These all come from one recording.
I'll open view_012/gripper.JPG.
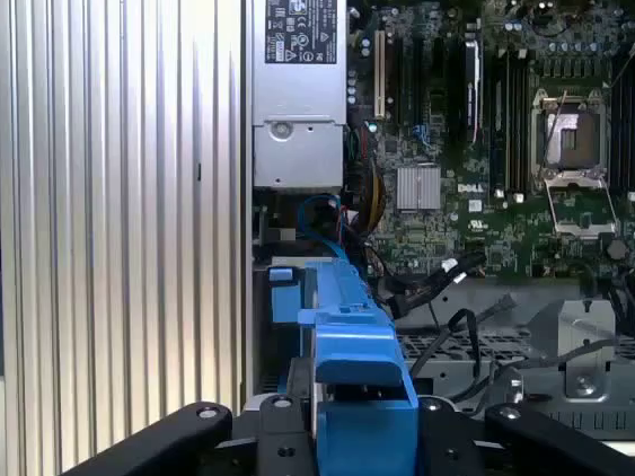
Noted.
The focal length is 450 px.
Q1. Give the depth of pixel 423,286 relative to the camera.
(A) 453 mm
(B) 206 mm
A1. A

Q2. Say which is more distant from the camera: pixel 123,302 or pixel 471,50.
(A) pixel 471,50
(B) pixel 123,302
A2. B

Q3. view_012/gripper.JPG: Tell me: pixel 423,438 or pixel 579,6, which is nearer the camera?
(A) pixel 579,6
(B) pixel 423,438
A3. B

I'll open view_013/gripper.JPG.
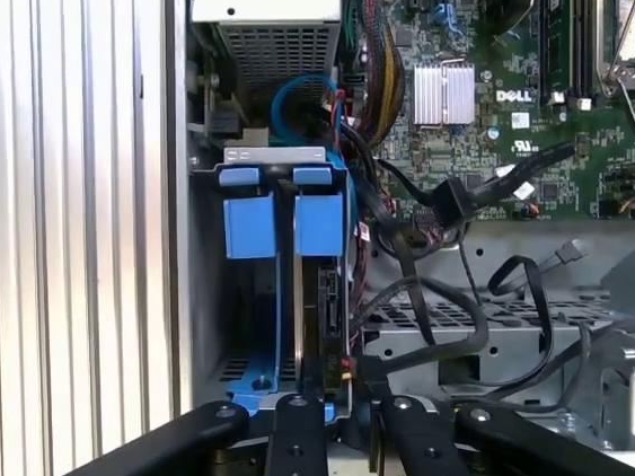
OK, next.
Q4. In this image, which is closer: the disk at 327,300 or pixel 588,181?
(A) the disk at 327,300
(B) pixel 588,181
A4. A

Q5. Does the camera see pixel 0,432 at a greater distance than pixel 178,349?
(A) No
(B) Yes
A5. B

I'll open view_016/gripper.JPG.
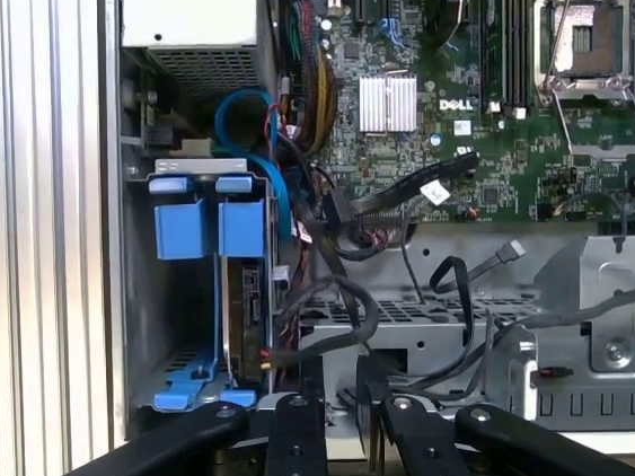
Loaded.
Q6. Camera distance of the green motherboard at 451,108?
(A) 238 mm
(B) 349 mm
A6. B

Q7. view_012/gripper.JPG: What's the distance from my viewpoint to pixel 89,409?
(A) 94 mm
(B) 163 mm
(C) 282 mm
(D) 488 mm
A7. D

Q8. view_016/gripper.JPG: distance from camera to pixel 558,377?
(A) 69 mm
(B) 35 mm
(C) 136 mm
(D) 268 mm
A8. D

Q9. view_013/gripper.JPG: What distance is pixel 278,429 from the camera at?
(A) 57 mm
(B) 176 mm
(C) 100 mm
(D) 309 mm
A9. C

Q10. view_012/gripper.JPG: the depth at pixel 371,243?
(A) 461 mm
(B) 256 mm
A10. A

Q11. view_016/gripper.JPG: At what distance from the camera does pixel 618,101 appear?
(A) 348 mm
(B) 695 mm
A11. A

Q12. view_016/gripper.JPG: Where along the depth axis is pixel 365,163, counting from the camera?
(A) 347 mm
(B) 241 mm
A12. A

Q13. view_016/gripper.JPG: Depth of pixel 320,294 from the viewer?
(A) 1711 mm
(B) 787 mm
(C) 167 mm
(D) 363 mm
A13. D

